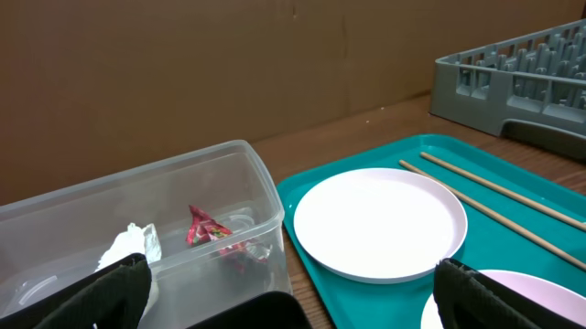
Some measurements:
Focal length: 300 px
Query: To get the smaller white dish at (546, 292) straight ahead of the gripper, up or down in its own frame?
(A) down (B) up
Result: A
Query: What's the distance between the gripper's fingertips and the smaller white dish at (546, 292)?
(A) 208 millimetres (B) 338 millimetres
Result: A
